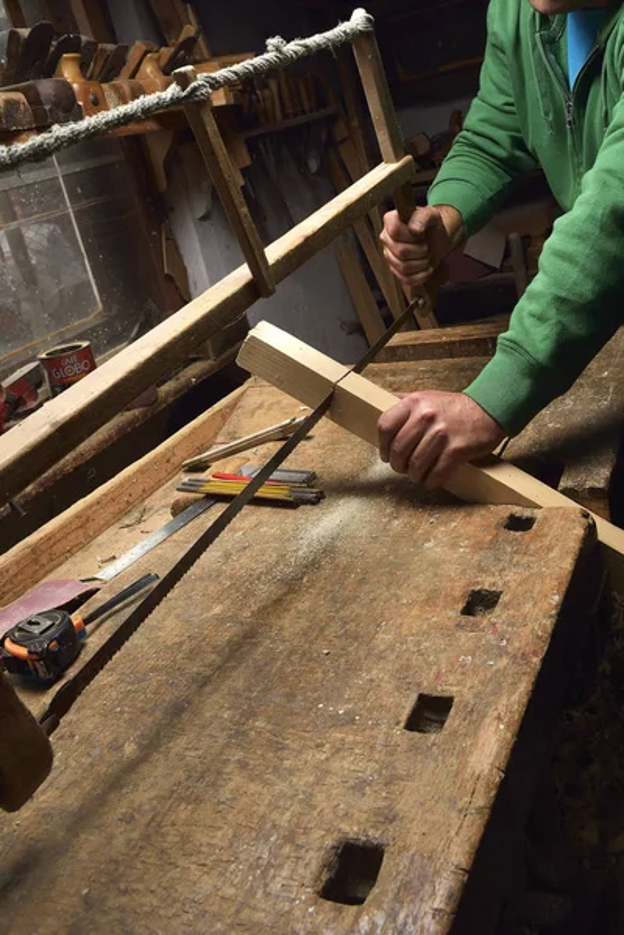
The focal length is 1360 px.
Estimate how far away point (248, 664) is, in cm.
116.0
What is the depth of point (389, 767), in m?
1.026
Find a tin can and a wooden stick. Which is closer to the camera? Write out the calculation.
Tin can: pixel (67, 365), depth ≈ 183.2 cm
Wooden stick: pixel (387, 141), depth ≈ 156.5 cm
Comparison: 156.5 < 183.2
Closer: wooden stick
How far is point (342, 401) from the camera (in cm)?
139.5
